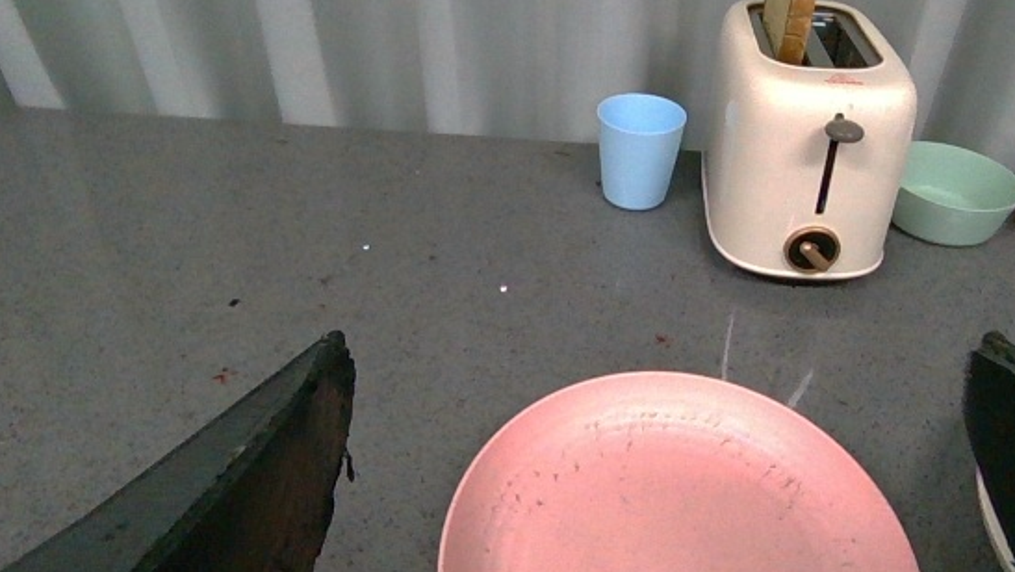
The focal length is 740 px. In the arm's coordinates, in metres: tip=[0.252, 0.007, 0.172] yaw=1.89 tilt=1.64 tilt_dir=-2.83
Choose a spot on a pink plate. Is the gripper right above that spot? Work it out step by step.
Pink plate: at (683, 517)
Going straight down, the gripper lands: below the image
Error right in the image ≈ 0.050 m
Error up in the image ≈ 0.200 m
Image right, in the arm's axes = (cos(yaw), sin(yaw)) = (cos(1.89), sin(1.89)) = (-0.314, 0.949)
Image up, in the arm's axes = (-sin(yaw), cos(yaw)) = (-0.949, -0.314)
Move = error right * image right + error up * image up = 0.050 * (-0.314, 0.949) + 0.200 * (-0.949, -0.314) = (-0.205, -0.015) m
Goal = tip + move = (0.252, 0.007) + (-0.205, -0.015) = (0.047, -0.008) m
Length of the move = sqrt((-0.205)^2 + (-0.015)^2) = 0.206 m
Lined up (within 0.02 m)? 0.206 >= 0.02, so no
